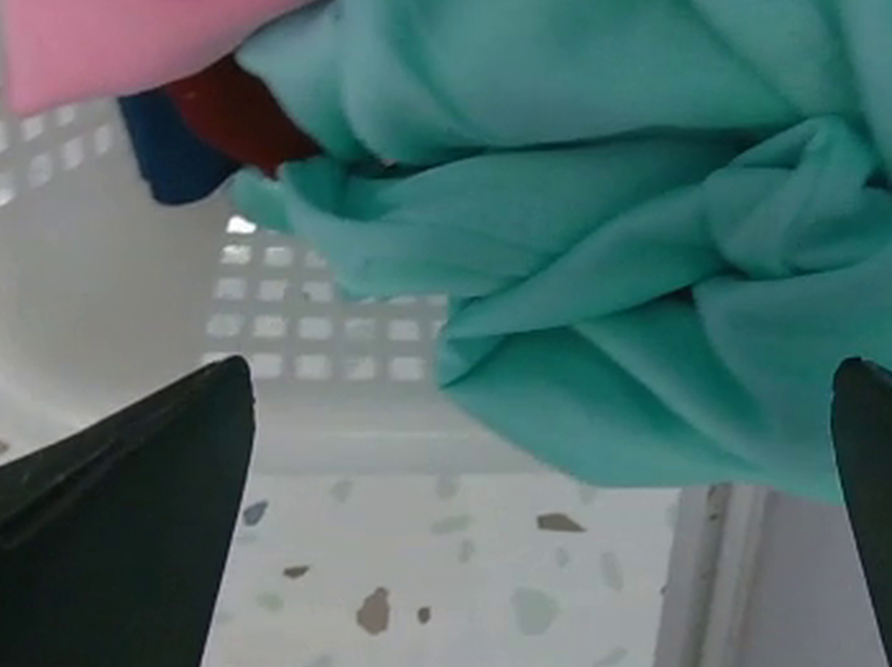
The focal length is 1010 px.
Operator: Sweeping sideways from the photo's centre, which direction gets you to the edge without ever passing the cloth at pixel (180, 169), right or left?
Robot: Right.
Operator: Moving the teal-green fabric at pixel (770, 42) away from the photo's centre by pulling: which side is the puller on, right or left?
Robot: Right.
